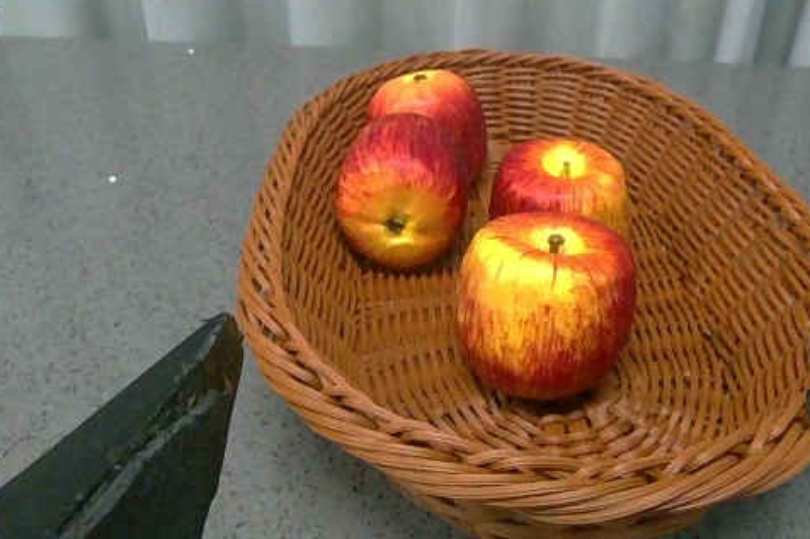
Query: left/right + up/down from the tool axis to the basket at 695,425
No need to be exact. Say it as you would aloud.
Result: eight centimetres right, then fourteen centimetres down
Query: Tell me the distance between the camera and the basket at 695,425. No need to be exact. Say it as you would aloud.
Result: twenty-six centimetres
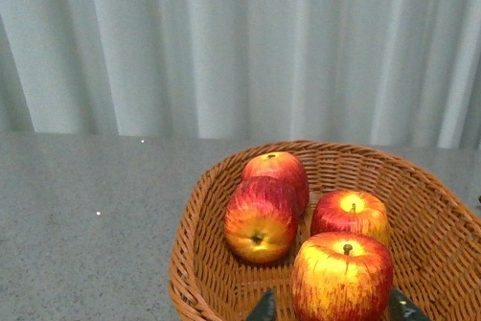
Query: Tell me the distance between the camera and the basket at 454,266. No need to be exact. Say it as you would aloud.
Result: thirty-one centimetres
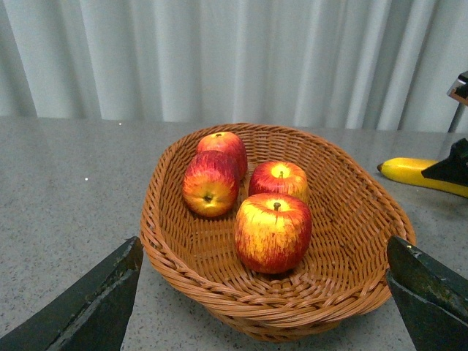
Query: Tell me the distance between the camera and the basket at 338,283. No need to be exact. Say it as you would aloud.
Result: twenty-six centimetres
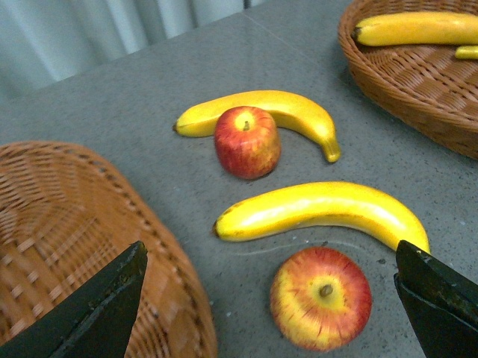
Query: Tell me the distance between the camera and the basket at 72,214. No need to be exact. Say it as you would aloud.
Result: thirty centimetres
